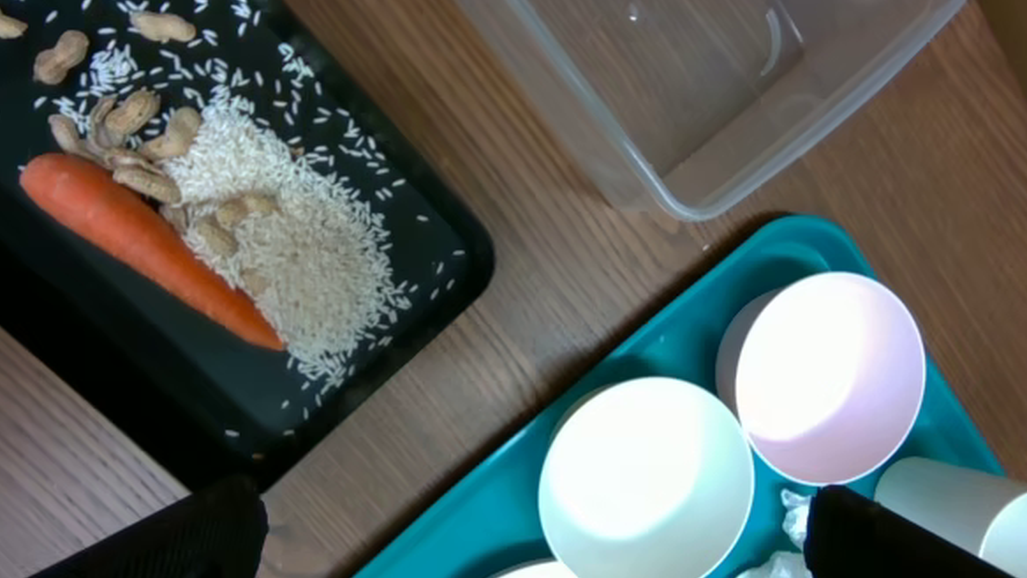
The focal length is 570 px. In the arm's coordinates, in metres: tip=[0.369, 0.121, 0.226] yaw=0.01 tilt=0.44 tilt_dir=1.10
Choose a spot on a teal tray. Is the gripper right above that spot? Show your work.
Teal tray: pixel (474, 534)
Where the gripper would land: (447, 335)
Gap right in the image ≈ 0.015 m
Gap up in the image ≈ -0.116 m
Image right, in the arm's axes = (cos(yaw), sin(yaw)) = (cos(0.01), sin(0.01)) = (1.000, 0.010)
Image up, in the arm's axes = (-sin(yaw), cos(yaw)) = (-0.010, 1.000)
Move = gap right × image right + gap up × image up = 0.015 × (1.000, 0.010) + (-0.116) × (-0.010, 1.000) = (0.016, -0.116) m
Target = tip + move = (0.369, 0.121) + (0.016, -0.116) = (0.385, 0.005) m
Length of the move = √(0.016² + (-0.116)²) = 0.117 m
Lined up (within 0.02 m)? 0.117 ≥ 0.02, so no
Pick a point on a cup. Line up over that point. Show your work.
Cup: pixel (1015, 522)
Where the gripper would land: (447, 335)
Gap right in the image ≈ 0.311 m
Gap up in the image ≈ -0.102 m
Image right, in the arm's axes = (cos(yaw), sin(yaw)) = (cos(0.01), sin(0.01)) = (1.000, 0.010)
Image up, in the arm's axes = (-sin(yaw), cos(yaw)) = (-0.010, 1.000)
Move = gap right × image right + gap up × image up = 0.311 × (1.000, 0.010) + (-0.102) × (-0.010, 1.000) = (0.312, -0.099) m
Target = tip + move = (0.369, 0.121) + (0.312, -0.099) = (0.681, 0.022) m
Length of the move = √(0.312² + (-0.099)²) = 0.327 m
Lined up before the move (within 0.02 m)? 0.327 ≥ 0.02, so no
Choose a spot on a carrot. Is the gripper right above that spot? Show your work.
Carrot: pixel (96, 207)
Where the gripper would land: (447, 335)
Gap right in the image ≈ -0.160 m
Gap up in the image ≈ 0.066 m
Image right, in the arm's axes = (cos(yaw), sin(yaw)) = (cos(0.01), sin(0.01)) = (1.000, 0.010)
Image up, in the arm's axes = (-sin(yaw), cos(yaw)) = (-0.010, 1.000)
Move = gap right × image right + gap up × image up = -0.160 × (1.000, 0.010) + 0.066 × (-0.010, 1.000) = (-0.161, 0.064) m
Target = tip + move = (0.369, 0.121) + (-0.161, 0.064) = (0.208, 0.185) m
Length of the move = √((-0.161)² + 0.064²) = 0.173 m
Lined up (within 0.02 m)? 0.173 ≥ 0.02, so no
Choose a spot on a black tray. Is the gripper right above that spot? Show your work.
Black tray: pixel (180, 383)
Where the gripper would land: (447, 335)
Gap right in the image ≈ -0.137 m
Gap up in the image ≈ -0.022 m
Image right, in the arm's axes = (cos(yaw), sin(yaw)) = (cos(0.01), sin(0.01)) = (1.000, 0.010)
Image up, in the arm's axes = (-sin(yaw), cos(yaw)) = (-0.010, 1.000)
Move = gap right × image right + gap up × image up = -0.137 × (1.000, 0.010) + (-0.022) × (-0.010, 1.000) = (-0.137, -0.023) m
Target = tip + move = (0.369, 0.121) + (-0.137, -0.023) = (0.232, 0.098) m
Length of the move = √((-0.137)² + (-0.023)²) = 0.139 m
Lined up (within 0.02 m)? 0.139 ≥ 0.02, so no
